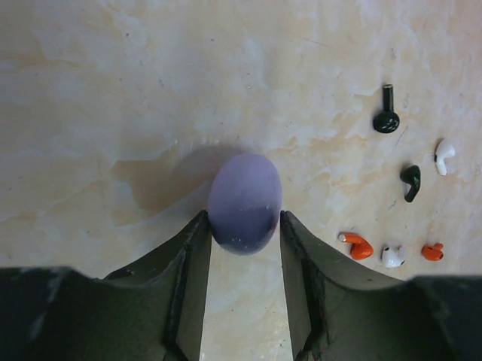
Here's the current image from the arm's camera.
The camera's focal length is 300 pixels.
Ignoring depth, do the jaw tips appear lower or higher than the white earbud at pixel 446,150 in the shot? lower
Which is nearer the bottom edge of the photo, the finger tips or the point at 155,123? the finger tips
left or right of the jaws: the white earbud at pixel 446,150 right
